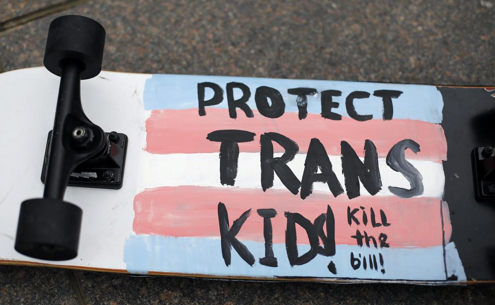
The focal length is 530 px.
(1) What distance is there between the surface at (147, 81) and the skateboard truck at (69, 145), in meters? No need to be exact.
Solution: 0.15 meters
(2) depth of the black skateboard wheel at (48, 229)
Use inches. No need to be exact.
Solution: 18 inches
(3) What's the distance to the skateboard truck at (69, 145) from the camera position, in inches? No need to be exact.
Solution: 19 inches
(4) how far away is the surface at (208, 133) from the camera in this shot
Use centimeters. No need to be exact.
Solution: 59 centimeters
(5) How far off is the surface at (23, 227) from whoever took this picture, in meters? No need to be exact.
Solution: 0.46 meters
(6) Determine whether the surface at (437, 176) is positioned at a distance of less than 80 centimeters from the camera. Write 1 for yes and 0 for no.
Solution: 1
